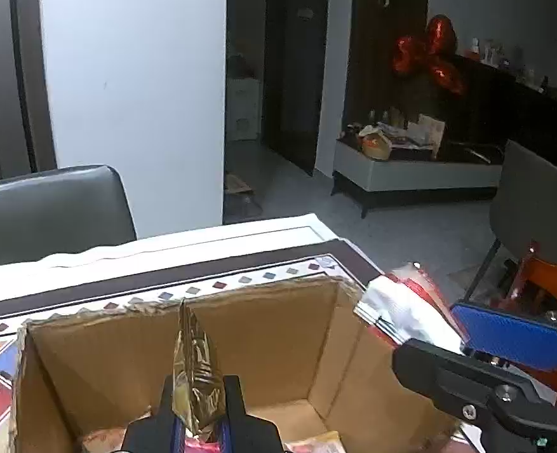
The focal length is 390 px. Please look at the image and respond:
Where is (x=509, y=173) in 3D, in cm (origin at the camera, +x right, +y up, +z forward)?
(90.4, 23.4, 132.0)

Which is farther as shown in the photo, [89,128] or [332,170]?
[332,170]

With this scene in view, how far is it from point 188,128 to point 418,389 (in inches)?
51.54

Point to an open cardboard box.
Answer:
[53, 415]

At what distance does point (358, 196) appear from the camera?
2.554m

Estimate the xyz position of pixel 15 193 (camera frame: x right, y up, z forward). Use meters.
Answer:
(-0.408, 0.067, 0.517)

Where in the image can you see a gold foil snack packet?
(196, 377)

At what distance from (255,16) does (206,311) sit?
3584mm

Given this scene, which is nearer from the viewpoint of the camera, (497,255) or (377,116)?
(497,255)

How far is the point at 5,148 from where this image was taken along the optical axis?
117.7cm

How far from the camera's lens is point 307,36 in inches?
108.62

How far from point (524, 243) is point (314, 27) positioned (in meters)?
2.103

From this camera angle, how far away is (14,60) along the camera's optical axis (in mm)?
982

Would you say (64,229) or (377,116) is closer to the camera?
(64,229)

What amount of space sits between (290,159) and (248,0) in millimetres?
1546

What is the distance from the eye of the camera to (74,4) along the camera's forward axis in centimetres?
93.7

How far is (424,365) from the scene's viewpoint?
4.70 inches

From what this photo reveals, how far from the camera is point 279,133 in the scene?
3.440m

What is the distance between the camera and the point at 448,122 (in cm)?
271.5
